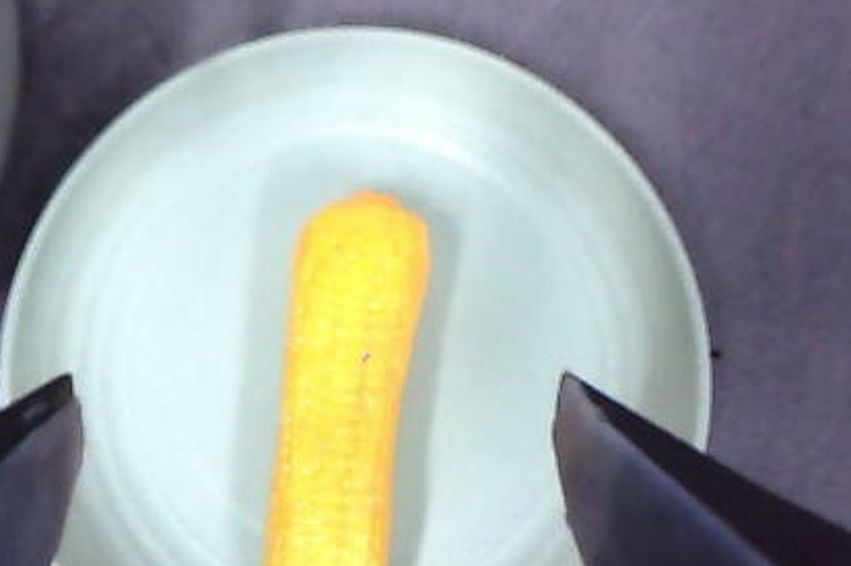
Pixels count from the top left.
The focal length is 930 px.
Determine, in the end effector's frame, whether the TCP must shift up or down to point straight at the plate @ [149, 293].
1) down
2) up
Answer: 1) down
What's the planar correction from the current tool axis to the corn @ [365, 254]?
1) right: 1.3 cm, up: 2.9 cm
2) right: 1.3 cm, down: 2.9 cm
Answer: 2) right: 1.3 cm, down: 2.9 cm
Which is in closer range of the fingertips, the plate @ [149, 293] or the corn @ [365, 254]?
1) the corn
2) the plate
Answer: 1) the corn
